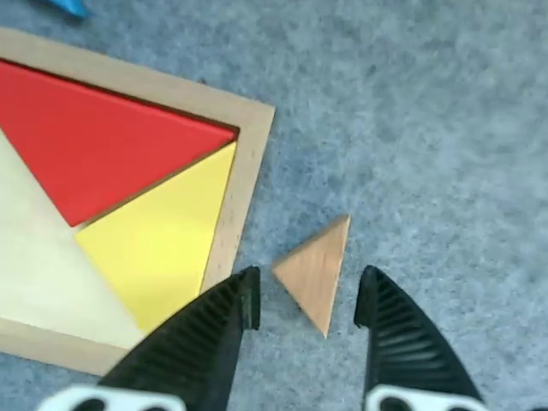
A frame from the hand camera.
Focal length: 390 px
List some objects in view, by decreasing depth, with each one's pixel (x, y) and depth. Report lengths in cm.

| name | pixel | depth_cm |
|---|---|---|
| wooden triangle block | [310, 273] | 14.1 |
| yellow triangle block | [153, 250] | 13.9 |
| wooden puzzle tray | [126, 188] | 13.4 |
| red triangle block | [91, 150] | 13.1 |

